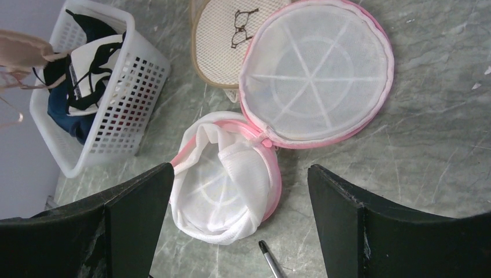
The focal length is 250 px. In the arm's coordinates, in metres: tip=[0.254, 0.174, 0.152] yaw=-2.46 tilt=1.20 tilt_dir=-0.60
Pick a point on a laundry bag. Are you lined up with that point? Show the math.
Laundry bag: at (316, 76)
Going straight down, the gripper lands at: (325, 181)
Gap right in the picture ~ 0.001 m
Gap up in the picture ~ 0.114 m
Picture right, in the arm's axes = (cos(yaw), sin(yaw)) = (cos(-2.46), sin(-2.46)) = (-0.777, -0.630)
Picture up, in the arm's axes = (-sin(yaw), cos(yaw)) = (0.630, -0.777)
Move = gap right * picture right + gap up * picture up = 0.001 * (-0.777, -0.630) + 0.114 * (0.630, -0.777) = (0.071, -0.089) m
Goal = tip + move = (0.254, 0.174) + (0.071, -0.089) = (0.325, 0.085) m
Length of the move = sqrt(0.071**2 + (-0.089)**2) = 0.114 m
Lined up (within 0.02 m)? 0.114 >= 0.02, so no
